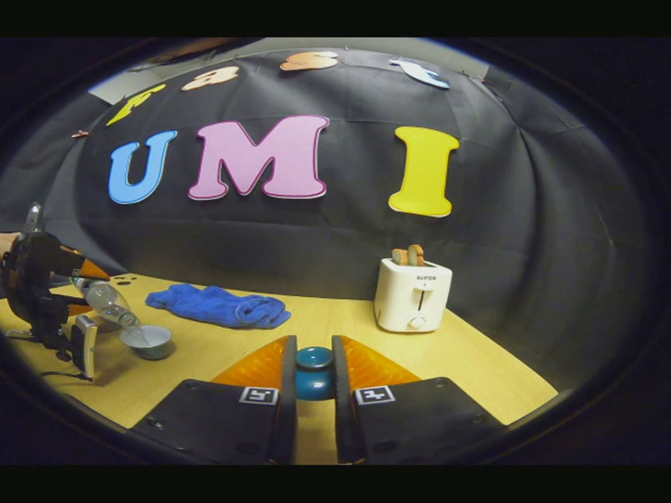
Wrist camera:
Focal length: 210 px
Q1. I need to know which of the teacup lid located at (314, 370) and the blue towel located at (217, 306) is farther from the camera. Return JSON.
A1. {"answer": "blue towel"}

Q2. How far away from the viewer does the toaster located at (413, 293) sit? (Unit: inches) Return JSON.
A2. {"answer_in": 14.0}

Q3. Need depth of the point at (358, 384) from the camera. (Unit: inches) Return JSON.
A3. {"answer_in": 3.0}

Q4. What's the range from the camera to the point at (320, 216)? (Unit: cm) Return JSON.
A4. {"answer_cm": 49.7}

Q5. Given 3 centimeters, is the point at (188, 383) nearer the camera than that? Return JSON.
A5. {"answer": false}

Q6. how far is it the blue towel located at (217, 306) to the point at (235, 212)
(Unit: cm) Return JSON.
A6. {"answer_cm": 26.7}

